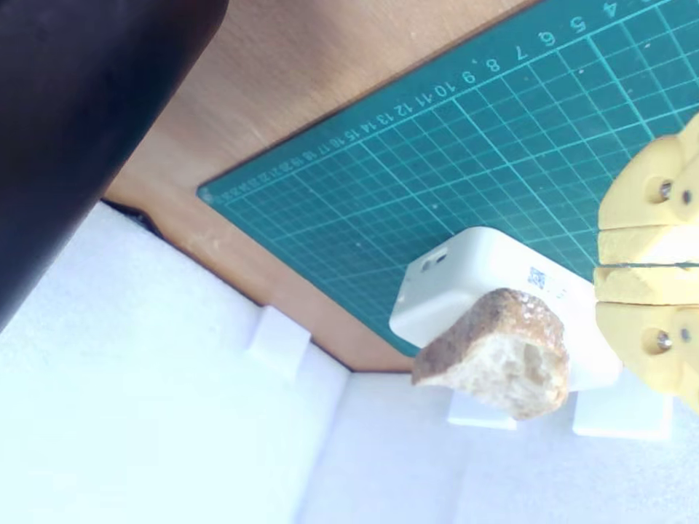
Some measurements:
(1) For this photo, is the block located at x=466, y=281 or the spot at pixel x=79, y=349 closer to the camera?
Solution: The block located at x=466, y=281
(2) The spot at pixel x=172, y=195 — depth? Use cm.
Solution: 52 cm
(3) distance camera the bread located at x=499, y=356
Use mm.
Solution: 373 mm
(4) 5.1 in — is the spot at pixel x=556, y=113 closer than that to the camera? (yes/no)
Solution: No
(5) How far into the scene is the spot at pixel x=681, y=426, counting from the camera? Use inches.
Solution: 18 in
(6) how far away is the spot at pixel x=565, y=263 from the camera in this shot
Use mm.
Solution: 405 mm
